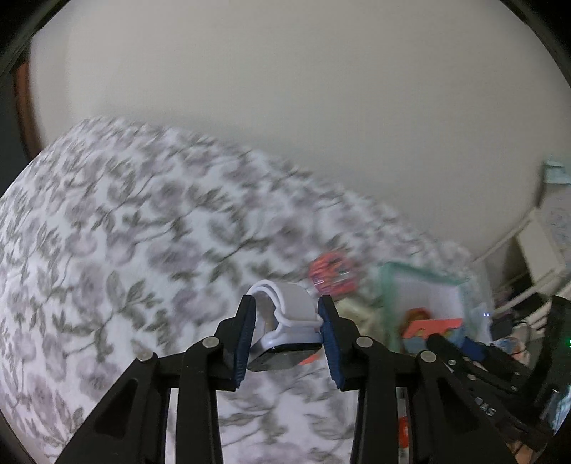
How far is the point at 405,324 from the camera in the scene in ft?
0.950

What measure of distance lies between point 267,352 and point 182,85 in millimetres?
528

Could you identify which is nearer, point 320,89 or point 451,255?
point 320,89

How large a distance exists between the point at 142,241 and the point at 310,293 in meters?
0.246

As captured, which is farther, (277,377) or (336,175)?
(336,175)

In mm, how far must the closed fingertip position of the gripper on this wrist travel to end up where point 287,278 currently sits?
166

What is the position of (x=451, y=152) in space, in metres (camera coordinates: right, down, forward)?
(0.360, -0.200, 0.342)

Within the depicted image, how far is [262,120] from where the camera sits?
39.8cm

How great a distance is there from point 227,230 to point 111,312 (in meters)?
0.199

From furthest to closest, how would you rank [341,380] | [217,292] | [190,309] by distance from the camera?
1. [217,292]
2. [190,309]
3. [341,380]

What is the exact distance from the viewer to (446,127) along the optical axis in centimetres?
31.0

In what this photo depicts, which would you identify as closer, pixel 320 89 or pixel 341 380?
pixel 341 380

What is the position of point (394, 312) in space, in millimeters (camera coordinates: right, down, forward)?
(176, 107, 310)

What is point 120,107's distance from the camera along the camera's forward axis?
1.266 ft

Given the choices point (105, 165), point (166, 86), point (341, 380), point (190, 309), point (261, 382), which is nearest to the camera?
point (341, 380)

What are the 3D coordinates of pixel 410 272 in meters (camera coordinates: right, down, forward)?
(0.227, 0.048, 0.347)

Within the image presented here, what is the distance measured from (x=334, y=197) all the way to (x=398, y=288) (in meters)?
0.212

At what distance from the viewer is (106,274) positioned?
21.7cm

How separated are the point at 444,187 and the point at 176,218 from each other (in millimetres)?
553

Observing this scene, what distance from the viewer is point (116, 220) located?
0.262 metres

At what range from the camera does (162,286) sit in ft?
0.783

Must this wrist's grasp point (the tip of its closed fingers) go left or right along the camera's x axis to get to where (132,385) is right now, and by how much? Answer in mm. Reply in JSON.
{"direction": "left", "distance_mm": 51}

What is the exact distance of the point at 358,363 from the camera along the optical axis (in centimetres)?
7.0

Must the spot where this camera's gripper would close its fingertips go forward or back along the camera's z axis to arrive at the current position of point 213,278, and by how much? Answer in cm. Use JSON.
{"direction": "forward", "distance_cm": 13.5}

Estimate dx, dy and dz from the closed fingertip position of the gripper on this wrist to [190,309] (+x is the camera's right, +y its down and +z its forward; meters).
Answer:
(-0.112, 0.041, 0.105)

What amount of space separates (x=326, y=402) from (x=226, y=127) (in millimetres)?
522

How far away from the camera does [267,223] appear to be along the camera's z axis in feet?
1.100
